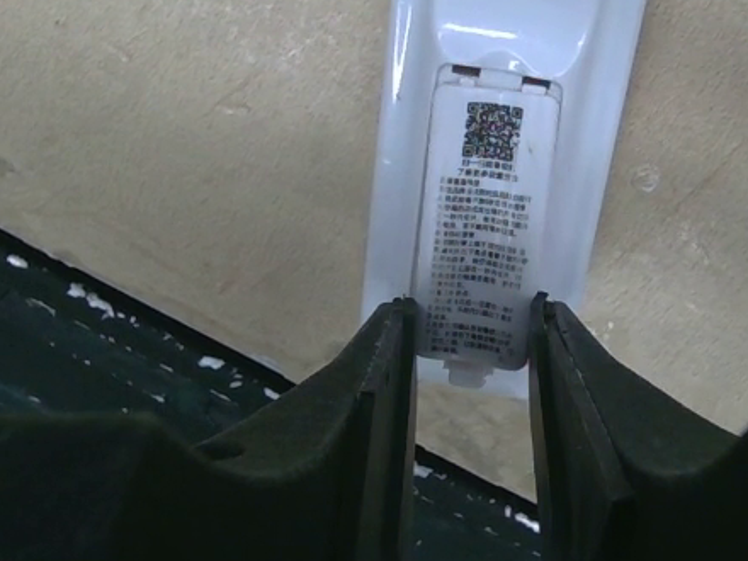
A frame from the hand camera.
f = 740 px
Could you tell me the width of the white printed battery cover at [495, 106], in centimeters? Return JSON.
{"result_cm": 2.3}
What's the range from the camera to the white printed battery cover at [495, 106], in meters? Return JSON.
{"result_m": 0.138}
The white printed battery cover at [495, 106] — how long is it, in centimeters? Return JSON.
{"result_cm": 6.4}
